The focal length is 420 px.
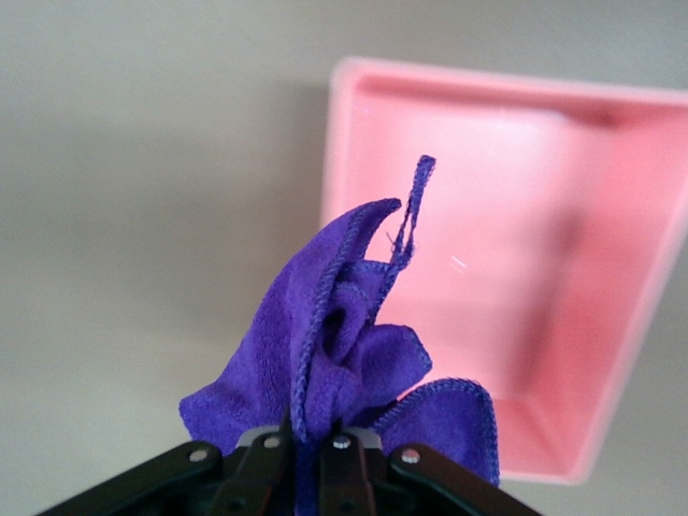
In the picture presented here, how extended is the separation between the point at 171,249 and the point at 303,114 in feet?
0.60

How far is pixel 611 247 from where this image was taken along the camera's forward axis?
348 mm

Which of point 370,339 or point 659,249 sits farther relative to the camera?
point 659,249

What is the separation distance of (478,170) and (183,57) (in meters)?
0.27

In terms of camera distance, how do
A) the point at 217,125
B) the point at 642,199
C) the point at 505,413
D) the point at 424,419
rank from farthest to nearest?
the point at 505,413 > the point at 217,125 > the point at 642,199 > the point at 424,419

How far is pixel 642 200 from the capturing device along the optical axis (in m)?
0.32

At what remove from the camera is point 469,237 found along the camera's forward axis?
39.2 centimetres

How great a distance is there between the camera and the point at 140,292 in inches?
16.69

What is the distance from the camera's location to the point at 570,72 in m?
0.34

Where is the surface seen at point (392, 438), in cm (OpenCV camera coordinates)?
(1.6, 6.4, 14.8)

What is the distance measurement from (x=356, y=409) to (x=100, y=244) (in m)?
0.37

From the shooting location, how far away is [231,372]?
163 mm

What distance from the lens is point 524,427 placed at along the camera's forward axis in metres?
0.42

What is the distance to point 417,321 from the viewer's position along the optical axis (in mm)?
424

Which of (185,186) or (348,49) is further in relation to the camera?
(185,186)

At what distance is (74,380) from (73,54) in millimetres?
340

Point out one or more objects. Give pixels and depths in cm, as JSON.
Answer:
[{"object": "cloth", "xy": [345, 354], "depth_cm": 14.7}, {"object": "pink bin", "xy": [603, 280], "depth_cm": 35.4}]

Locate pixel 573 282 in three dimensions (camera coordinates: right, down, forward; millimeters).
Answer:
(218, 22, 397)
